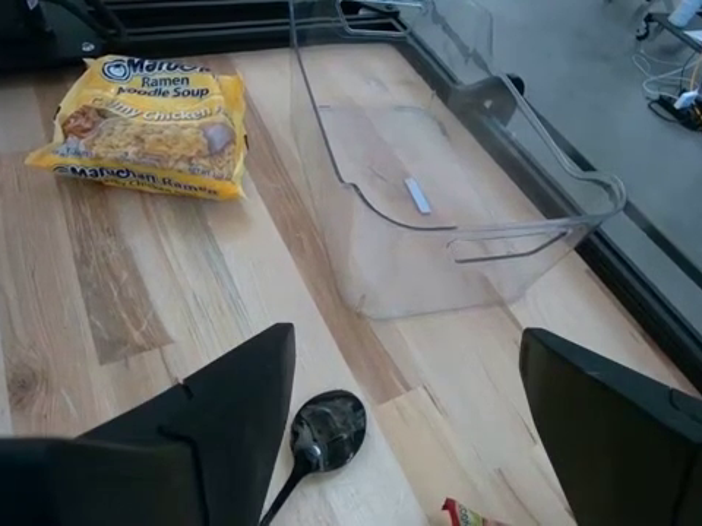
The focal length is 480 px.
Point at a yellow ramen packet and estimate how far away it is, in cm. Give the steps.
Pixel: (149, 130)
Edge pixels: (57, 113), (244, 137)
Apparent size = sqrt((244 - 57)^2 + (137 - 113)^2) = 189 px
Physical size ≈ 12.9 cm
Distance from the camera = focal length * physical size / apparent size = 480 * 12.9 / 189 = 32.8 cm
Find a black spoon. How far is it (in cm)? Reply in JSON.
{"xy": [328, 425], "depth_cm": 26.2}
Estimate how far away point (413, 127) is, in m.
0.457
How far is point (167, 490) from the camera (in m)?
0.052
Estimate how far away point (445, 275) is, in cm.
28.4
